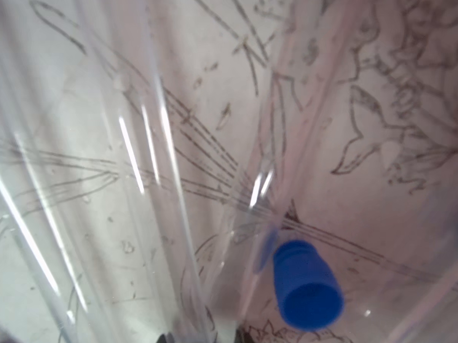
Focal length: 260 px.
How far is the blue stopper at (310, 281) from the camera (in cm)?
6.4
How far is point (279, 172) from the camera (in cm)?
6.9
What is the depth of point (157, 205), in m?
0.076
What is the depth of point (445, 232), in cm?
7.3
